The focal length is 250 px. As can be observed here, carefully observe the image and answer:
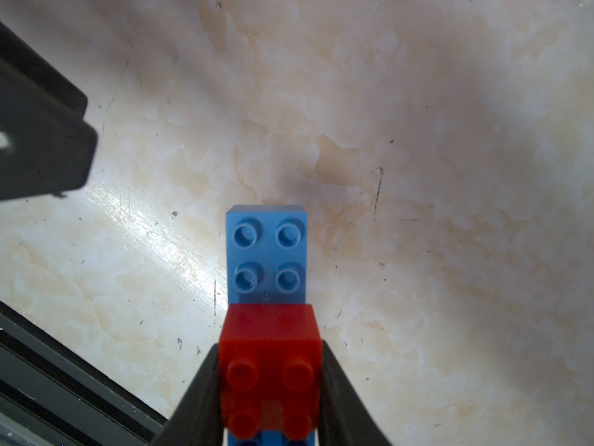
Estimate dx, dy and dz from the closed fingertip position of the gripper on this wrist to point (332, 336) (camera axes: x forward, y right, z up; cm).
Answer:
(10.1, 3.6, -3.2)

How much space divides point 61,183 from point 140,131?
111 millimetres

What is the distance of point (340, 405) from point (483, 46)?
0.23 m

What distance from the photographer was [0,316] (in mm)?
148

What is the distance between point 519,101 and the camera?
0.643ft

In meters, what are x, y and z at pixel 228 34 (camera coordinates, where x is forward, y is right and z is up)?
(0.149, -0.043, 0.109)

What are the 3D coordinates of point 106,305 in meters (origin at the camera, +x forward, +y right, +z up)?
(0.160, -0.132, -0.053)

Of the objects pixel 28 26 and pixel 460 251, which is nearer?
pixel 28 26

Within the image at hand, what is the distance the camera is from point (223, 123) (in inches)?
6.18

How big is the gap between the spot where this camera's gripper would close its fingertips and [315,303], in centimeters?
9.7

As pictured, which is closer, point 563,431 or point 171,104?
point 171,104

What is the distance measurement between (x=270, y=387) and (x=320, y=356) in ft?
0.06

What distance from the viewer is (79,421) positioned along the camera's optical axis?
168 millimetres

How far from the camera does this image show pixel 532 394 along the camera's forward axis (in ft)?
0.80

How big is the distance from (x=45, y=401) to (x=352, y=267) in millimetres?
237

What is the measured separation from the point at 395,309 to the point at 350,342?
0.139ft

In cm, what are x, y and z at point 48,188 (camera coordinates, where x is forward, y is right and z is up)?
(5.4, -6.0, 0.8)

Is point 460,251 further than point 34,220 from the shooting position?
Yes

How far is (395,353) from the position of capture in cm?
21.0

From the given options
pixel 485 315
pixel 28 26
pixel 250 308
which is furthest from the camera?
pixel 485 315

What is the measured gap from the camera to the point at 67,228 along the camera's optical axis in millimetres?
148

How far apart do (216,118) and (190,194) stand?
4.9 centimetres

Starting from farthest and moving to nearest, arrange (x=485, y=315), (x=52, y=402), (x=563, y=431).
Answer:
1. (x=563, y=431)
2. (x=485, y=315)
3. (x=52, y=402)

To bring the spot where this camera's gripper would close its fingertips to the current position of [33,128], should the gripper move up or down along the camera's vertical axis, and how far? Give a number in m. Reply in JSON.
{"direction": "up", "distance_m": 0.067}

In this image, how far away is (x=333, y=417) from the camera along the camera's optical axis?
73 mm

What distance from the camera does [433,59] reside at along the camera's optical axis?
7.02 inches

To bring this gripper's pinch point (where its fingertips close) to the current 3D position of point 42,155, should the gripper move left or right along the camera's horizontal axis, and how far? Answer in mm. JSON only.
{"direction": "left", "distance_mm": 48}
